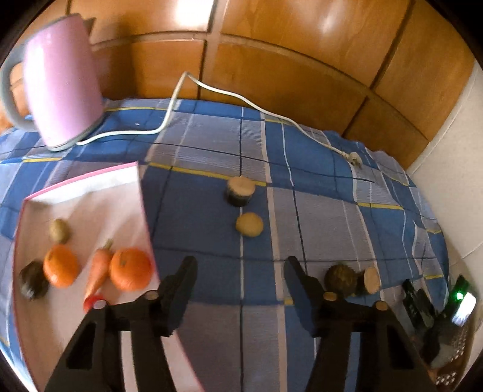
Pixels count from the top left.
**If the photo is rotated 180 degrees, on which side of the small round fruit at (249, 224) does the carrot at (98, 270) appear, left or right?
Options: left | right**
right

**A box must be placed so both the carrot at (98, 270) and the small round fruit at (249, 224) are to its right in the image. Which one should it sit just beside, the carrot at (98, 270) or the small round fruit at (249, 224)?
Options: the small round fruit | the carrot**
the carrot

